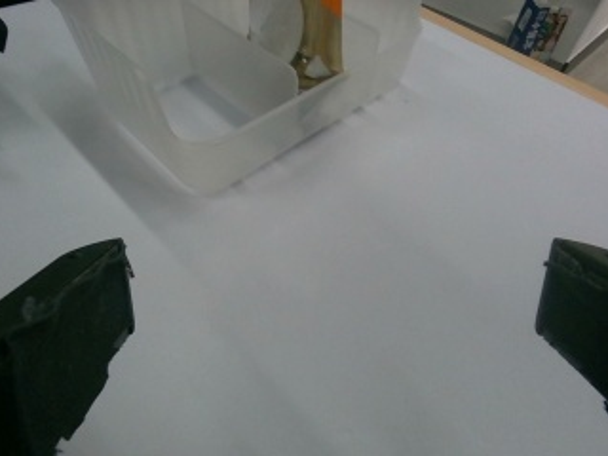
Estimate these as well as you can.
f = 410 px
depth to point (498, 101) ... 354 millimeters.
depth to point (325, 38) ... 252 millimeters.
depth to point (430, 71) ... 376 millimeters.
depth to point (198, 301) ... 225 millimeters.
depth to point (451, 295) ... 236 millimeters.
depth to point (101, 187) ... 271 millimeters.
